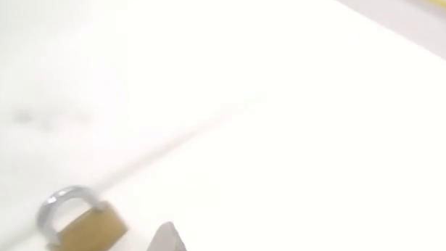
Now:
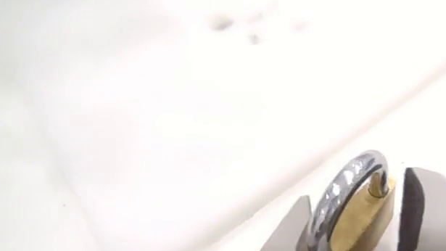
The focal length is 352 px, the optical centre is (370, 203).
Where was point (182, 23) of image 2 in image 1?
out of view
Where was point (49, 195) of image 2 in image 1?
out of view
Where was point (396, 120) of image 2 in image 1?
[137, 175]
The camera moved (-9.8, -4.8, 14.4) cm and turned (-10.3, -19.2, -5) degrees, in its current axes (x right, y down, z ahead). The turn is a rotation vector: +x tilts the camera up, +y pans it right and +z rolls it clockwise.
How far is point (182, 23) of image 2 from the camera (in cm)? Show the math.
Match in image 1: out of view, so can't triangulate
Depth by eye: about 20.5 cm
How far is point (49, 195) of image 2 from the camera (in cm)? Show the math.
Match in image 1: out of view, so can't triangulate
Depth by eye: about 16.1 cm
